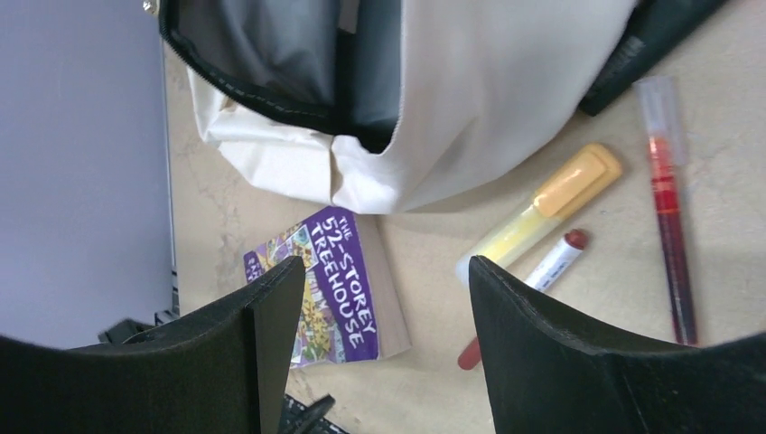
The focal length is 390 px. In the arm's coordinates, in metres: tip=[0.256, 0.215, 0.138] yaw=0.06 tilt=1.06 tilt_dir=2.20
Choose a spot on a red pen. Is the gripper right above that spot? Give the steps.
Red pen: pixel (673, 207)
Spot straight below the gripper: (522, 239)
Error right in the image ≈ 0.072 m
Error up in the image ≈ 0.021 m
Image right, in the arm's axes = (cos(yaw), sin(yaw)) = (cos(0.06), sin(0.06)) = (0.998, 0.060)
Image up, in the arm's axes = (-sin(yaw), cos(yaw)) = (-0.060, 0.998)
Move = error right × image right + error up × image up = 0.072 × (0.998, 0.060) + 0.021 × (-0.060, 0.998) = (0.071, 0.025) m
Goal = tip + move = (0.256, 0.215) + (0.071, 0.025) = (0.327, 0.240) m
Length of the move = √(0.071² + 0.025²) = 0.075 m
Lined up (within 0.02 m)? 0.075 ≥ 0.02, so no
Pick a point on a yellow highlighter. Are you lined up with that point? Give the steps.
Yellow highlighter: pixel (551, 203)
Spot straight below the gripper: (522, 239)
Error right in the image ≈ 0.017 m
Error up in the image ≈ 0.022 m
Image right, in the arm's axes = (cos(yaw), sin(yaw)) = (cos(0.06), sin(0.06)) = (0.998, 0.060)
Image up, in the arm's axes = (-sin(yaw), cos(yaw)) = (-0.060, 0.998)
Move = error right × image right + error up × image up = 0.017 × (0.998, 0.060) + 0.022 × (-0.060, 0.998) = (0.016, 0.023) m
Goal = tip + move = (0.256, 0.215) + (0.016, 0.023) = (0.272, 0.238) m
Length of the move = √(0.016² + 0.023²) = 0.028 m
Lined up (within 0.02 m)? 0.028 ≥ 0.02, so no
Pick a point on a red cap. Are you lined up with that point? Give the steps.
Red cap: pixel (576, 239)
Spot straight below the gripper: (522, 239)
Error right in the image ≈ 0.029 m
Error up in the image ≈ 0.002 m
Image right, in the arm's axes = (cos(yaw), sin(yaw)) = (cos(0.06), sin(0.06)) = (0.998, 0.060)
Image up, in the arm's axes = (-sin(yaw), cos(yaw)) = (-0.060, 0.998)
Move = error right × image right + error up × image up = 0.029 × (0.998, 0.060) + 0.002 × (-0.060, 0.998) = (0.029, 0.004) m
Goal = tip + move = (0.256, 0.215) + (0.029, 0.004) = (0.285, 0.219) m
Length of the move = √(0.029² + 0.004²) = 0.029 m
Lined up (within 0.02 m)? 0.029 ≥ 0.02, so no
